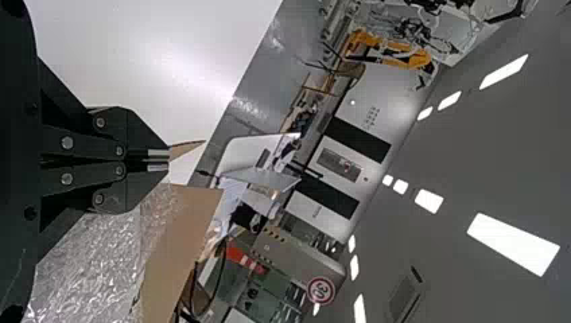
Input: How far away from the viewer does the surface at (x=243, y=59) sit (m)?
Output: Roughly 0.54 meters from the viewpoint.
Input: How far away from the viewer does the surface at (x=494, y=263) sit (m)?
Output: Roughly 2.64 meters from the viewpoint.
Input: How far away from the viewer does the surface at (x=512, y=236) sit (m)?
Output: Roughly 2.55 meters from the viewpoint.
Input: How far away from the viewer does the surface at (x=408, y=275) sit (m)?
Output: Roughly 4.08 meters from the viewpoint.
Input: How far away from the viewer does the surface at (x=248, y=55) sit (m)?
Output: Roughly 0.55 meters from the viewpoint.
